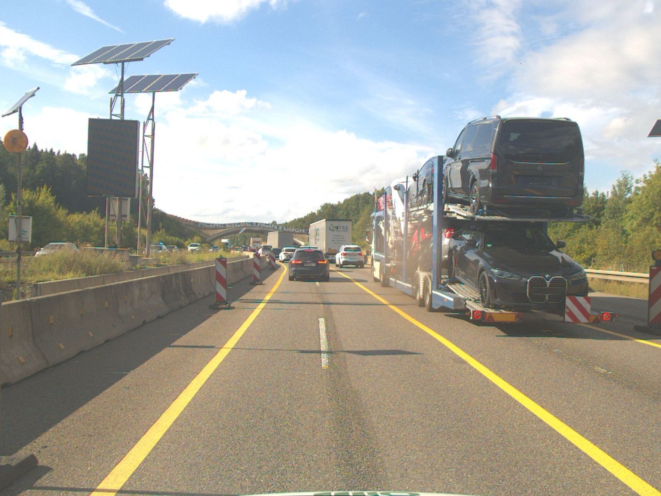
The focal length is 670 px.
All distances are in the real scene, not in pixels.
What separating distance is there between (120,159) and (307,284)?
10.5 meters

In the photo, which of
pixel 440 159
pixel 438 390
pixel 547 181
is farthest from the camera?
pixel 440 159

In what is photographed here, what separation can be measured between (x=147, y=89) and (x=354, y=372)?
17280 millimetres

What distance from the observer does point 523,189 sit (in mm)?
11975

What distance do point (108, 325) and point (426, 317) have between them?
6938 mm

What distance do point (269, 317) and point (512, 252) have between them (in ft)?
17.5

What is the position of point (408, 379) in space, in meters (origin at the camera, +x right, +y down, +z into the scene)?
(0.91, 1.46, 7.78)

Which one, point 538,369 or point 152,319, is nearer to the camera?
point 538,369

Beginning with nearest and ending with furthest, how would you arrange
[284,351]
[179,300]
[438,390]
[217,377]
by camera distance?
[438,390] → [217,377] → [284,351] → [179,300]

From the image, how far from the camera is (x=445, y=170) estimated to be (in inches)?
582

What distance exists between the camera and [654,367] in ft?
28.7

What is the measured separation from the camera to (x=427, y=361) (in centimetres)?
898

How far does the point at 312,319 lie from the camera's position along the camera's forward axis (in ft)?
46.1

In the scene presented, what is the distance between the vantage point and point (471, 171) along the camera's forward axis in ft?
48.5

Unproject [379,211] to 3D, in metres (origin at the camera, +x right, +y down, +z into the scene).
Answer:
(2.08, -1.50, 28.38)

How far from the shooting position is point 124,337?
11149 millimetres

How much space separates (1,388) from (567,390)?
220 inches

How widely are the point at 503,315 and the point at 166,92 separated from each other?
14854 mm

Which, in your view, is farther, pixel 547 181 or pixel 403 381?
pixel 547 181

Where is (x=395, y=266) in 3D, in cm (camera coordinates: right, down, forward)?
(239, 65, 2468)

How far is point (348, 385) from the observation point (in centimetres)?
736

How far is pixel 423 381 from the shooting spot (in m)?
7.76
